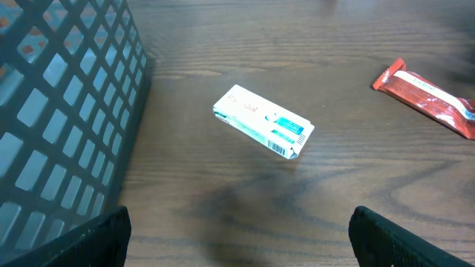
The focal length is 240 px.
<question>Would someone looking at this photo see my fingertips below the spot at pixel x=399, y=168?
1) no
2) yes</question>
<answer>2) yes</answer>
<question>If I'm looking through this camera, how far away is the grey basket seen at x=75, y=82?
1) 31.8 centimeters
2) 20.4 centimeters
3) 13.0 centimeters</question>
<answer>2) 20.4 centimeters</answer>
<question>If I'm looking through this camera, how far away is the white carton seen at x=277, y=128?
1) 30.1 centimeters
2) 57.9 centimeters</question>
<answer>1) 30.1 centimeters</answer>
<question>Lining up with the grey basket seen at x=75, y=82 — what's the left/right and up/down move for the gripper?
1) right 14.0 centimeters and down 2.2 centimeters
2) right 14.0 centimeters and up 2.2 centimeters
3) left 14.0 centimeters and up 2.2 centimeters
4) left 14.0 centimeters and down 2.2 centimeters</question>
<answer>3) left 14.0 centimeters and up 2.2 centimeters</answer>
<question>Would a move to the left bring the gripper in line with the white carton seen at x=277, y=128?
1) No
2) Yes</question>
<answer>1) No</answer>
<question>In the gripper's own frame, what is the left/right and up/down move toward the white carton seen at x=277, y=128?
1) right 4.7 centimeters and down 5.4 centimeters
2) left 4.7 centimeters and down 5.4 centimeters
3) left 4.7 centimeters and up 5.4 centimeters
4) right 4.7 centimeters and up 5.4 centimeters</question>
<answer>1) right 4.7 centimeters and down 5.4 centimeters</answer>
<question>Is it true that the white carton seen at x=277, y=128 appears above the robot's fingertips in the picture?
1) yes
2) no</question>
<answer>1) yes</answer>
